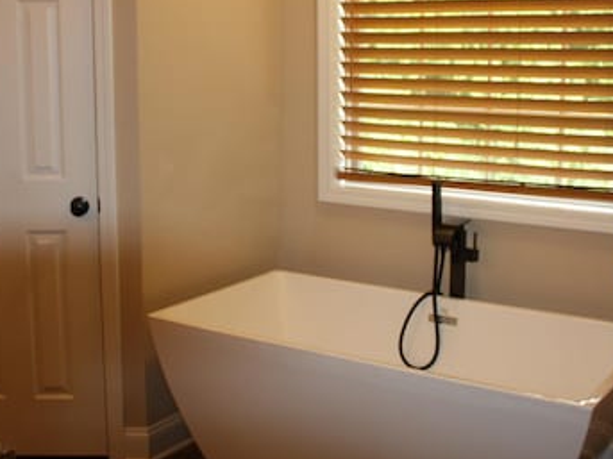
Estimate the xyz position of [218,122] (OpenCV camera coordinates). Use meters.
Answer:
(-0.36, -0.44, 3.81)

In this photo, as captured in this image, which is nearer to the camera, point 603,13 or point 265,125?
point 603,13

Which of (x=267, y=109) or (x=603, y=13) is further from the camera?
(x=267, y=109)

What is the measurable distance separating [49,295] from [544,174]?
193cm

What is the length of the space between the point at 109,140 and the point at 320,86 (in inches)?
39.8

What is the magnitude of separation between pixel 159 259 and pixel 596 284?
1.63m

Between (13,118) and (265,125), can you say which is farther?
(265,125)

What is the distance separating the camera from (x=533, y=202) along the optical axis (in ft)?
11.7

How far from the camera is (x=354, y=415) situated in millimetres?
2936

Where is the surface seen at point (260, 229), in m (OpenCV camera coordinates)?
(-0.21, 0.00, 4.13)

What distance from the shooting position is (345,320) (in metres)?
3.83

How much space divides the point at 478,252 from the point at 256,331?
0.92m

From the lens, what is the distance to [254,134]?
4019mm

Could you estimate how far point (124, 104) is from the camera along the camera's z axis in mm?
3435

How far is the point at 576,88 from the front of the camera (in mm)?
3412

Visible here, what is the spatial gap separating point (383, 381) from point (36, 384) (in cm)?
151

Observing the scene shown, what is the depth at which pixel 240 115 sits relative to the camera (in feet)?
12.9

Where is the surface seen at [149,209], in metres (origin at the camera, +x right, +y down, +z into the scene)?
(-0.60, -0.08, 3.55)

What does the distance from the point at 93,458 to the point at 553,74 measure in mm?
2295

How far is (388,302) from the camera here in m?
3.73

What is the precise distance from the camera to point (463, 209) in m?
3.69
